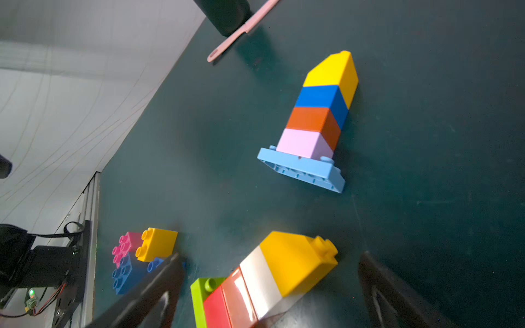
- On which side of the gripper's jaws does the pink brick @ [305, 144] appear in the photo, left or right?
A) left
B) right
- B
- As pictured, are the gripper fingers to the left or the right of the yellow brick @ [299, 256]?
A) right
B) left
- B
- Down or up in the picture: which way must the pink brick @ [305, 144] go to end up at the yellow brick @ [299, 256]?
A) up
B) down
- B
